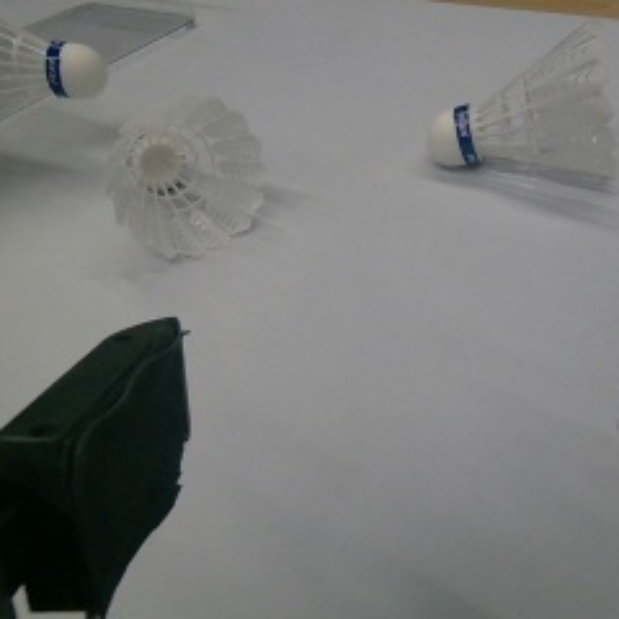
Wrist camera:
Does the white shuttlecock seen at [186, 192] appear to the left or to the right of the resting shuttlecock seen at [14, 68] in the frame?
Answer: right
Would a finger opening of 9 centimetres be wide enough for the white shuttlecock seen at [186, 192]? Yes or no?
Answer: yes
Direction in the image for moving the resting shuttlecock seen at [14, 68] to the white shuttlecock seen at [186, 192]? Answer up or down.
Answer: down
